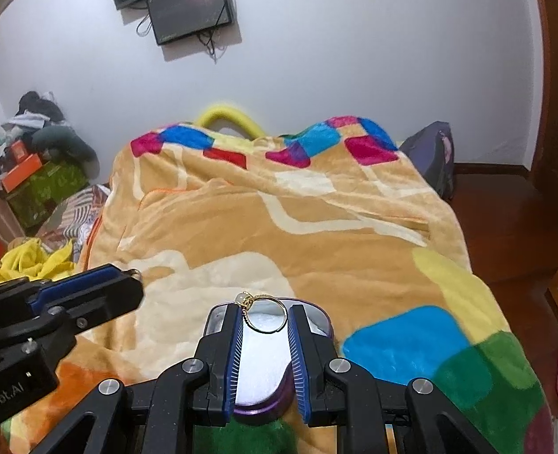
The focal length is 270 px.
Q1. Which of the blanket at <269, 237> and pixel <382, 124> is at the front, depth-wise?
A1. The blanket at <269, 237>.

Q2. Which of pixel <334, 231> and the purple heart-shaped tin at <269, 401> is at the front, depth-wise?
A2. The purple heart-shaped tin at <269, 401>.

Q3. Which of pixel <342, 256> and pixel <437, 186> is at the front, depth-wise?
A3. Pixel <342, 256>.

